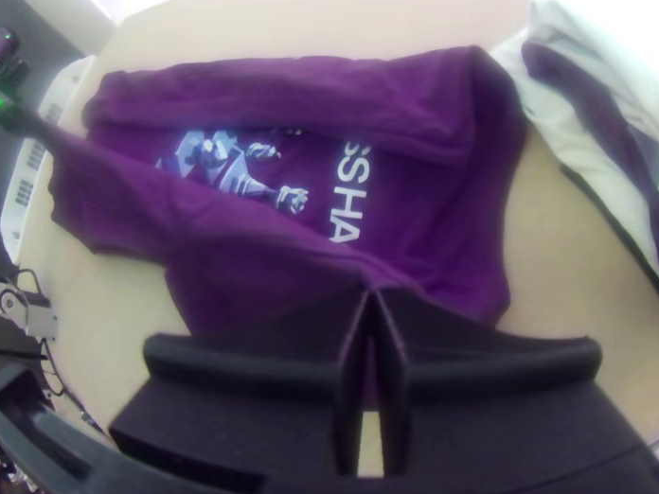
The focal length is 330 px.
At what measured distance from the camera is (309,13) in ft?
1.10

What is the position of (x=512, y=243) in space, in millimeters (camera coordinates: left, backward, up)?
(-138, -219, 0)

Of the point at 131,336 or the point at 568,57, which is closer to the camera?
the point at 568,57

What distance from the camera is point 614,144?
159 mm

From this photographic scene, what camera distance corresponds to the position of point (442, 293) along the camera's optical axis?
0.22m

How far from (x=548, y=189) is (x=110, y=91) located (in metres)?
0.64

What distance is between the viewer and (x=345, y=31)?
309 millimetres

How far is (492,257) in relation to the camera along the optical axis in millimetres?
216

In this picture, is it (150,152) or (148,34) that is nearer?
(150,152)

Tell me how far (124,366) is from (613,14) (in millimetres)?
563

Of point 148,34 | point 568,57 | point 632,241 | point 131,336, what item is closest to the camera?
point 568,57

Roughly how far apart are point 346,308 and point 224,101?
0.31 metres

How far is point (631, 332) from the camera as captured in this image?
0.17 metres

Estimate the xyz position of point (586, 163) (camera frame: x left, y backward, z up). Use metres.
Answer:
(-0.190, -0.181, 0.058)

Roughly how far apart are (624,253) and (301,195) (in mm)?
282

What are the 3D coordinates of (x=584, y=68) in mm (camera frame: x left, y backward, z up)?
(-171, -144, 118)

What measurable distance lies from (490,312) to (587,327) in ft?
0.28

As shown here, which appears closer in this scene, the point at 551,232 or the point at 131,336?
the point at 551,232

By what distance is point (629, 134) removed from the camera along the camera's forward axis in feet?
0.47

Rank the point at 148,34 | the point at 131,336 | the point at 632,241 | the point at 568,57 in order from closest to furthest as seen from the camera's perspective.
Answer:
1. the point at 568,57
2. the point at 632,241
3. the point at 131,336
4. the point at 148,34

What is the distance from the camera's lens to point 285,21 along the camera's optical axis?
34.5 centimetres

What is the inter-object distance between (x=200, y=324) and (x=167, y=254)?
0.252ft

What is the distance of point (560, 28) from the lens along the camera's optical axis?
0.431 ft
